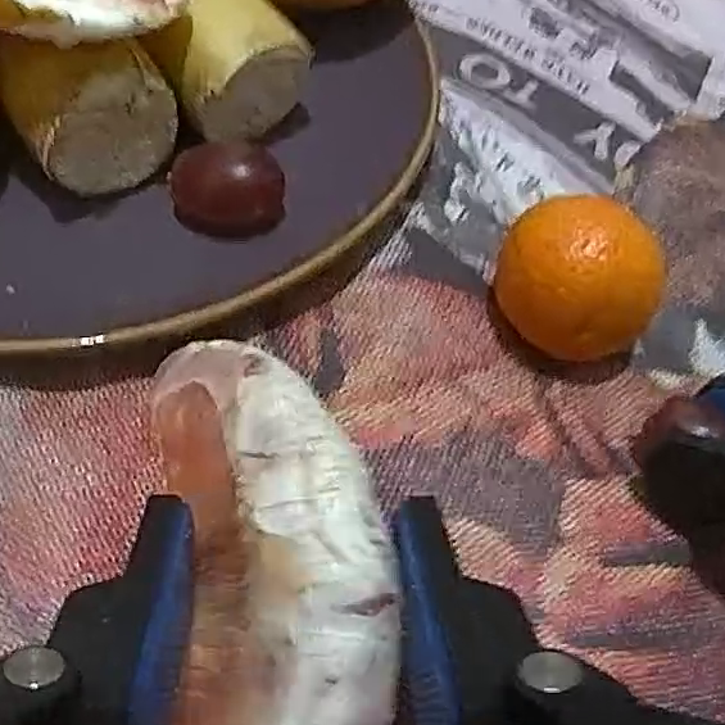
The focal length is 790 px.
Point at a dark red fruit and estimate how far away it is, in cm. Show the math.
Location: (222, 186)
Edge pixels: (170, 189), (284, 189)
Size in the image = 284 - 170 = 114 px
Real size ≈ 2.6 cm
Distance = focal length · real size / size in the image = 790 · 2.6 / 114 = 18.0 cm
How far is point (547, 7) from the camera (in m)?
0.258
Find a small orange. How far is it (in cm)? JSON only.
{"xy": [579, 279], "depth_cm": 15.3}
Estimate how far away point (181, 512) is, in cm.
11.6
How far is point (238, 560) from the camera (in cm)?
11.1
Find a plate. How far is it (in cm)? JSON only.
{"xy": [23, 267], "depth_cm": 16.9}
